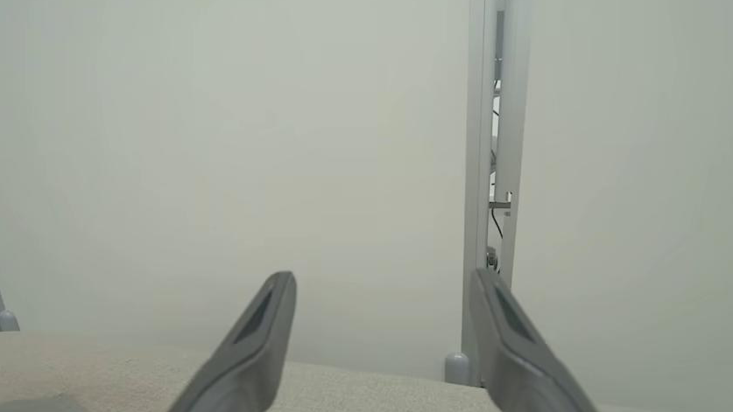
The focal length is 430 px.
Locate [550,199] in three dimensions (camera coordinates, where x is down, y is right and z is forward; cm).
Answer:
(-0.9, 25.6, 59.7)

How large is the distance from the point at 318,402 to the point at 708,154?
547mm

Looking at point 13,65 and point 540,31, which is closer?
point 540,31

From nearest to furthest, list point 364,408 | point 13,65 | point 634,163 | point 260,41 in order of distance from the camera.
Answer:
1. point 364,408
2. point 634,163
3. point 260,41
4. point 13,65

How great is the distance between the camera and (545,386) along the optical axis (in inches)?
2.89

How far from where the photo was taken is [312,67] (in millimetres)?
645

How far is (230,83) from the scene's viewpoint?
26.90 inches

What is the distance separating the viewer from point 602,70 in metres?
0.544

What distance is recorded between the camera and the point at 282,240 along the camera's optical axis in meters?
0.719

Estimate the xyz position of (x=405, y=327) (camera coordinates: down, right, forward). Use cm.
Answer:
(19.6, 6.2, 69.3)

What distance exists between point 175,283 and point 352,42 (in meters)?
0.530

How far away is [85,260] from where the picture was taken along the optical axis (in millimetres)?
842

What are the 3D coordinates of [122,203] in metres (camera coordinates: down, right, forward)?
(-0.004, -0.442, 0.788)

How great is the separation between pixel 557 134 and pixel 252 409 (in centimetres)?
58.6

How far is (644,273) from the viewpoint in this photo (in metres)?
0.576

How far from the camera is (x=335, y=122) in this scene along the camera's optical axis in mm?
653

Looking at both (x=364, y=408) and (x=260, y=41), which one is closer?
(x=364, y=408)

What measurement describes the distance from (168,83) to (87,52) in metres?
0.164

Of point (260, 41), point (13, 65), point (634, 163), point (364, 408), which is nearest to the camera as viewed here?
point (364, 408)

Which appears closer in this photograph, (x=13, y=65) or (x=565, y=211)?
(x=565, y=211)

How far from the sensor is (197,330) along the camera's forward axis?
0.804 metres

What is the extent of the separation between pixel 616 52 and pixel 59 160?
3.043 ft

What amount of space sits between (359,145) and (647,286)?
0.449 m
